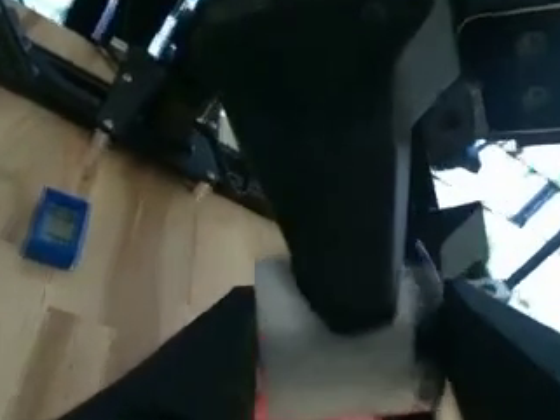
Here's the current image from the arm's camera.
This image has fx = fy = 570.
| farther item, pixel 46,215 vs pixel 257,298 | pixel 46,215 |
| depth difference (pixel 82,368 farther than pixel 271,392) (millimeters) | 254 |
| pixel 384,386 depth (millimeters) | 98 |
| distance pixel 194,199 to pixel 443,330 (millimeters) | 476 |
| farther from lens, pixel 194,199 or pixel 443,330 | pixel 194,199 |
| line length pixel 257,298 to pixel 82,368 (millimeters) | 290 |
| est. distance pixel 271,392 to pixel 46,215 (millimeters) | 358 |
